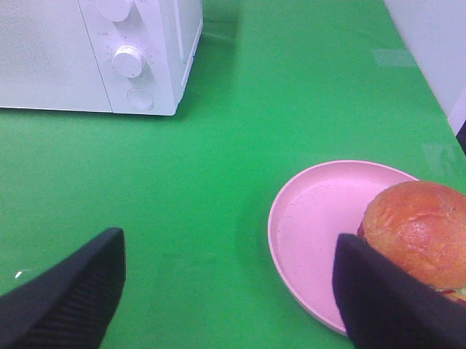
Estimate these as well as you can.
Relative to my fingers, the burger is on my right.
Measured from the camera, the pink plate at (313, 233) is 40.4 centimetres away.
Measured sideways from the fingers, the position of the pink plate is 9.4 centimetres to the right.
